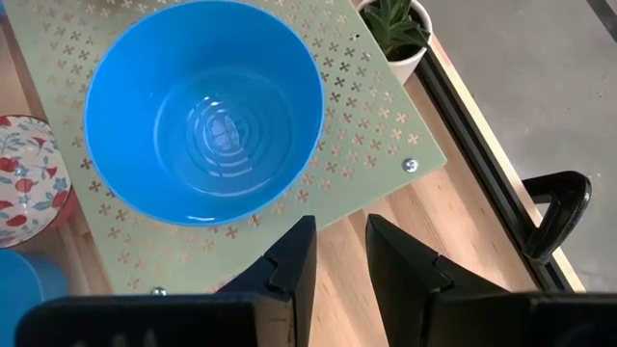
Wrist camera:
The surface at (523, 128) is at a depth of 1.214 metres.
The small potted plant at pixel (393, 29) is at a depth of 0.277 metres.
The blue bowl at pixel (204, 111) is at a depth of 0.200 metres.
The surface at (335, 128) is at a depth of 0.201 metres.
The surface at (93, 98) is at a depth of 0.156 metres.
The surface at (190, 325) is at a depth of 0.035 metres.
